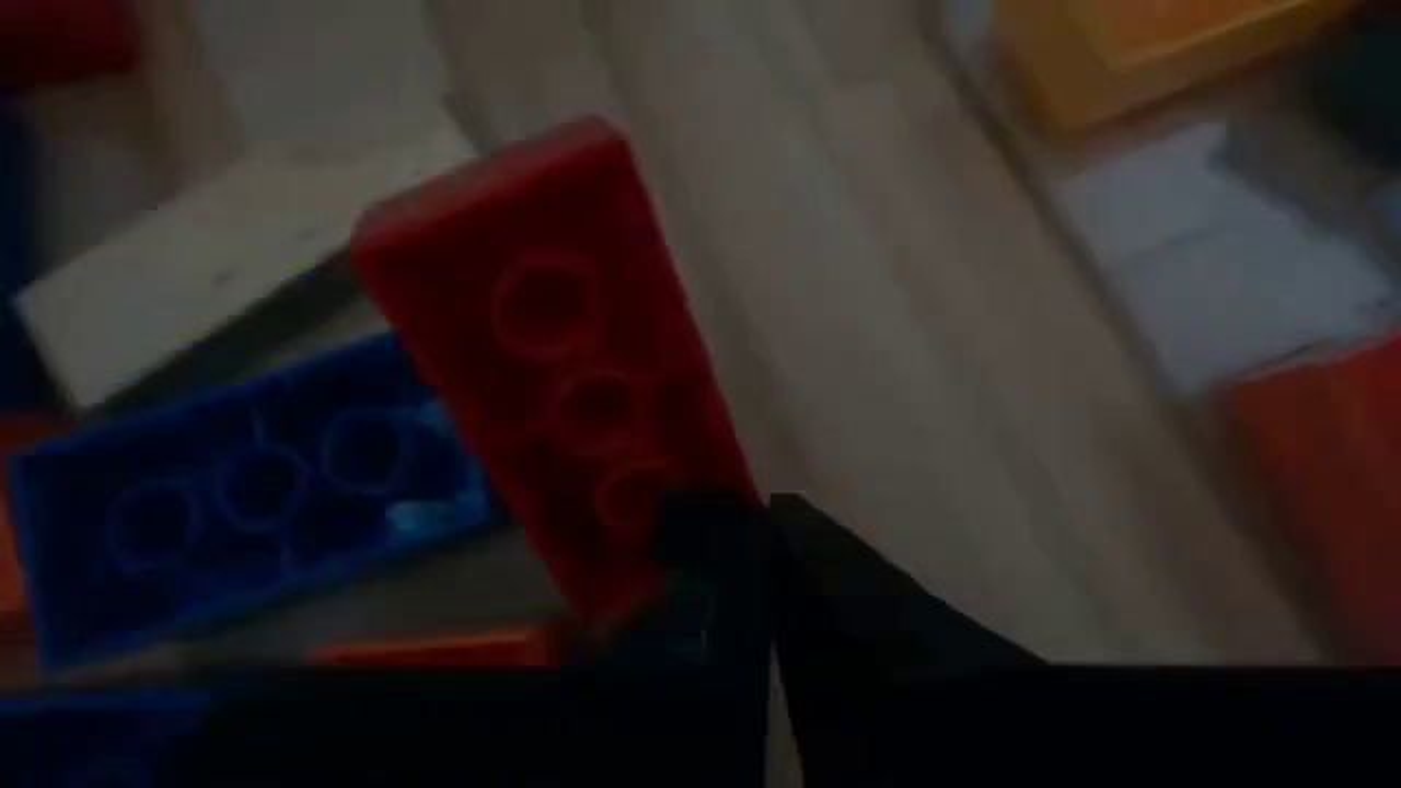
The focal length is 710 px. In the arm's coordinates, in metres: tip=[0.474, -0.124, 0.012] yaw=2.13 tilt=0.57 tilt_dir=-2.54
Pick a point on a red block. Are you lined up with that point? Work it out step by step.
Red block: at (548, 351)
Where the gripper would land: (764, 521)
Error right in the image: about -0.027 m
Error up in the image: about 0.017 m
Image right, in the arm's axes = (cos(yaw), sin(yaw)) = (cos(2.13), sin(2.13)) = (-0.531, 0.848)
Image up, in the arm's axes = (-sin(yaw), cos(yaw)) = (-0.848, -0.531)
Move = error right * image right + error up * image up = -0.027 * (-0.531, 0.848) + 0.017 * (-0.848, -0.531) = (0.000, -0.032) m
Goal = tip + move = (0.474, -0.124) + (0.000, -0.032) = (0.474, -0.156) m
Distance to move = sqrt(0.000^2 + (-0.032)^2) = 0.032 m
Lined up (within 0.02 m)? 0.032 >= 0.02, so no
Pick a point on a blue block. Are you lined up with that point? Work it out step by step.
Blue block: at (241, 515)
Where the gripper would land: (764, 521)
Error right in the image: about -0.078 m
Error up in the image: about -0.001 m
Image right, in the arm's axes = (cos(yaw), sin(yaw)) = (cos(2.13), sin(2.13)) = (-0.531, 0.848)
Image up, in the arm's axes = (-sin(yaw), cos(yaw)) = (-0.848, -0.531)
Move = error right * image right + error up * image up = -0.078 * (-0.531, 0.848) + (-0.001) * (-0.848, -0.531) = (0.042, -0.066) m
Goal = tip + move = (0.474, -0.124) + (0.042, -0.066) = (0.516, -0.190) m
Distance to move = sqrt(0.042^2 + (-0.066)^2) = 0.078 m
Lined up (within 0.02 m)? 0.078 >= 0.02, so no
